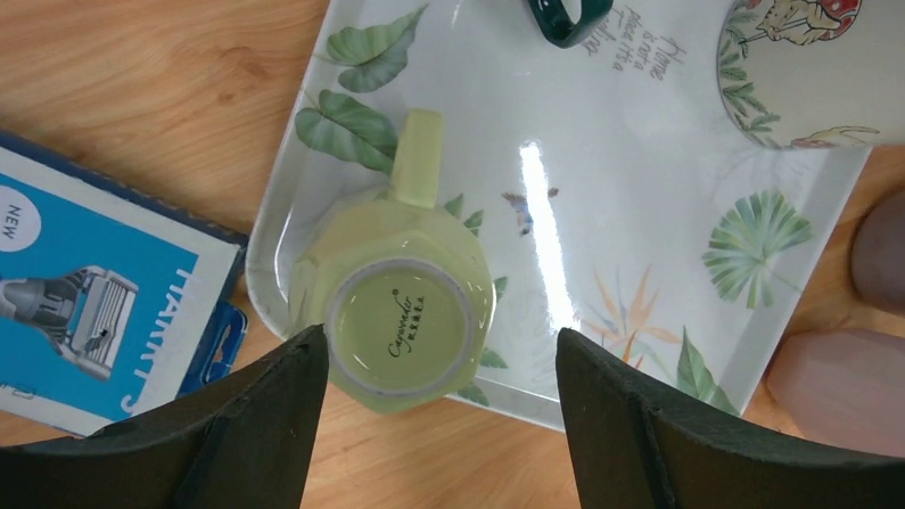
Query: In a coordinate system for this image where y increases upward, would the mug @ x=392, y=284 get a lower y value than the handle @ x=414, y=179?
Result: yes
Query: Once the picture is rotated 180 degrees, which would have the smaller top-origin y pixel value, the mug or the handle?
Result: the mug
